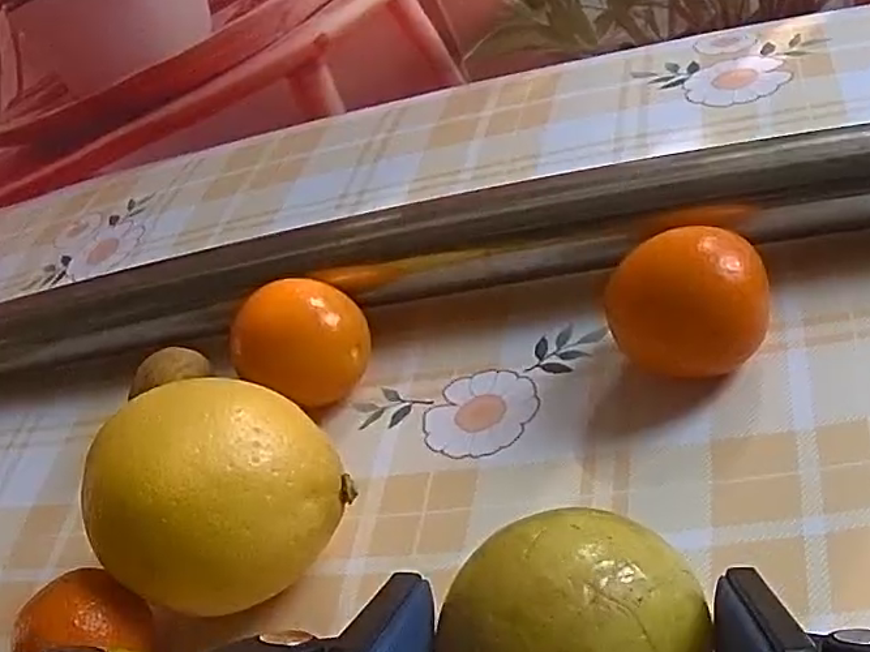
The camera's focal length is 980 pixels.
1. Tell me which is smaller in real life, the yellow-green round fruit at (x=570, y=629) or the large lemon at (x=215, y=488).
the yellow-green round fruit
2. Which horizontal direction in the frame leads the yellow-green round fruit at (x=570, y=629) to the large lemon?
left
3. Please say whether the small orange at (x=686, y=305) is too wide for gripper fingers that open to 70 millimeters. Return a boolean.
false
4. If the small orange at (x=686, y=305) stays put, which way does the large lemon go to reach it, right or left?
right
